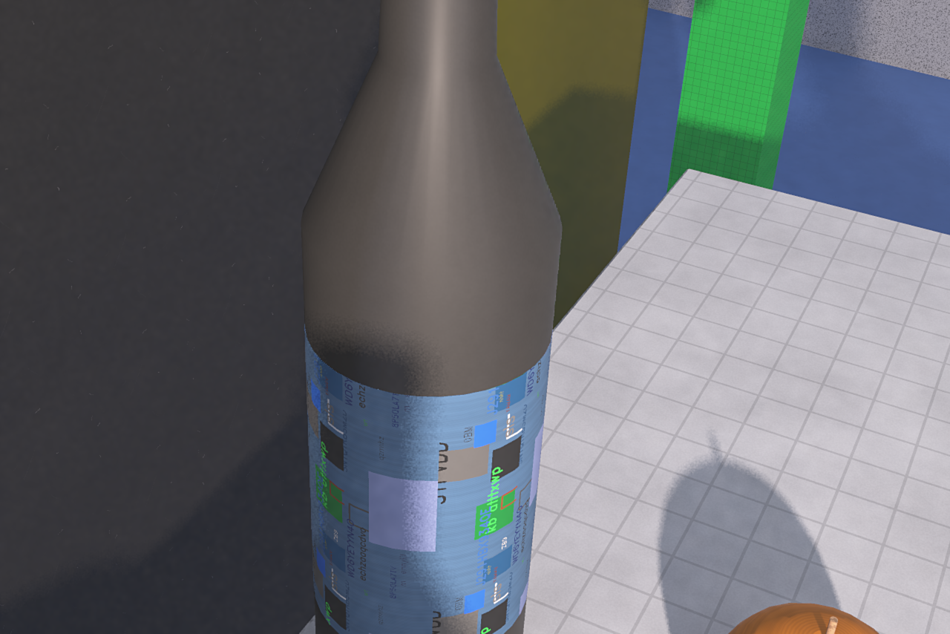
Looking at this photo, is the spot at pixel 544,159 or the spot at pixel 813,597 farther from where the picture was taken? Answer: the spot at pixel 544,159
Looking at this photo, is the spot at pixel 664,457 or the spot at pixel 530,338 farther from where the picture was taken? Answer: the spot at pixel 664,457
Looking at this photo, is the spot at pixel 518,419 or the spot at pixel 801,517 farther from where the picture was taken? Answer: the spot at pixel 801,517
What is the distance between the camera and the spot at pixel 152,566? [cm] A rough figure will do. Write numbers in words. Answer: seventy-five centimetres
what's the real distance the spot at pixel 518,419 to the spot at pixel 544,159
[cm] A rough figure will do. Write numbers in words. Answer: one hundred forty-two centimetres
